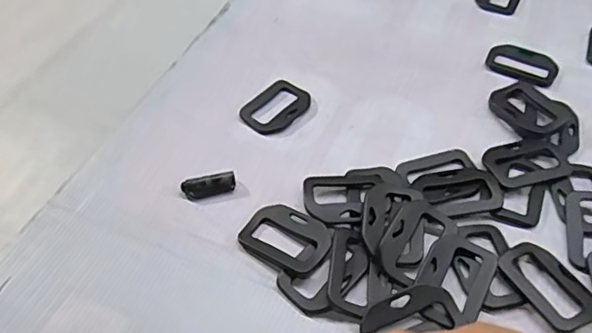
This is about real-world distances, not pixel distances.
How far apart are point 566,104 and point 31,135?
44.7 cm

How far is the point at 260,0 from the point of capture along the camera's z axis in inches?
22.89

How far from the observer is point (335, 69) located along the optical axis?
1.631ft

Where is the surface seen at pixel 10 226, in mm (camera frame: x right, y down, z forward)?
(-203, 43, 389)

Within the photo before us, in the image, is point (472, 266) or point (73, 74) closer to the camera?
point (472, 266)

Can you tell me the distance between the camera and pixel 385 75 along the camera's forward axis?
49.4 centimetres

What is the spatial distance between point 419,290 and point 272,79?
23.0cm

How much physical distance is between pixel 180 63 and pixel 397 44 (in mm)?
205

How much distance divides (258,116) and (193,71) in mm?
87

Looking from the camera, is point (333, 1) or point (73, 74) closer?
point (73, 74)

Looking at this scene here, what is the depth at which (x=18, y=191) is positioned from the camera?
0.413 m

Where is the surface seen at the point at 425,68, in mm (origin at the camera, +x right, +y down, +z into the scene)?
(118, -89, 502)

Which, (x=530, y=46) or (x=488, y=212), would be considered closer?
(x=488, y=212)

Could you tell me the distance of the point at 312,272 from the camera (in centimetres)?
36.3

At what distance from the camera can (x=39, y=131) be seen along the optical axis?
456 mm

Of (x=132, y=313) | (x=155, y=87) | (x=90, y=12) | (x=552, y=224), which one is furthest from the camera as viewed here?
(x=90, y=12)

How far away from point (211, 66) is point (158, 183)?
14.0 cm

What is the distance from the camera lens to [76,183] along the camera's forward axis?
0.418 m

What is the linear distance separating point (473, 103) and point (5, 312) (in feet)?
1.267

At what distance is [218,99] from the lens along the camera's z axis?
469 mm

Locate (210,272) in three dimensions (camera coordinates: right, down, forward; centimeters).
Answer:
(-5.6, 7.0, 36.4)

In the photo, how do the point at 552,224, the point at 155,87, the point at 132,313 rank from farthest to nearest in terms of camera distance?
the point at 155,87 > the point at 552,224 > the point at 132,313

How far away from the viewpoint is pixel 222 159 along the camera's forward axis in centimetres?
42.8
